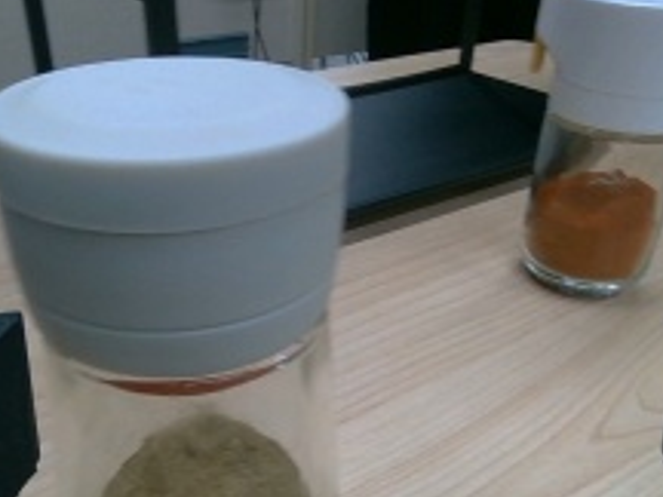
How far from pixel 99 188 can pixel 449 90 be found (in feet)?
1.89

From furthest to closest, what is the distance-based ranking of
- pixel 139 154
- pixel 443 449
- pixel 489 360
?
pixel 489 360 > pixel 443 449 > pixel 139 154

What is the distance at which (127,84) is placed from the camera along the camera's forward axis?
0.13 meters

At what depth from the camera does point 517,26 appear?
120.6 centimetres

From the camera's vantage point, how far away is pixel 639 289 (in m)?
0.34

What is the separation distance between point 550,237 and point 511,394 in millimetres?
106

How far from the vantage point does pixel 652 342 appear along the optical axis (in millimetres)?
298

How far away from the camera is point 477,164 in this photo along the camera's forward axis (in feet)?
1.50

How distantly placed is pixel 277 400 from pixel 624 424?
0.17 meters

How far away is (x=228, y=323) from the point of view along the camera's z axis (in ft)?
0.36

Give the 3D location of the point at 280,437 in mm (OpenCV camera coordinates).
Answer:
(-10, 37, 128)

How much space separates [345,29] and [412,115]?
1504mm

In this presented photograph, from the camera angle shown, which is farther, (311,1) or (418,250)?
(311,1)

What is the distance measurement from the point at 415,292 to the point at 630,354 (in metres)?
0.10

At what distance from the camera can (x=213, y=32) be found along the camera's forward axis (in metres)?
1.77

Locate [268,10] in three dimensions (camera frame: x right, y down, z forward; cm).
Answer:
(-17.3, -63.3, 182.1)

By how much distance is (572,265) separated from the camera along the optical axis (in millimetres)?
334

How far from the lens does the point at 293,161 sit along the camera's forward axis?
10.5cm

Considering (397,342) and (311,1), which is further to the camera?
(311,1)

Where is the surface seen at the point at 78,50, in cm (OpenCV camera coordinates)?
(-61.0, -47.5, 159.1)

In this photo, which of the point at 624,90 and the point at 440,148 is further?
the point at 440,148

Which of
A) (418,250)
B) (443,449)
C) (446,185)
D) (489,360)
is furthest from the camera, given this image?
(446,185)

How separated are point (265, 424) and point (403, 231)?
271 mm
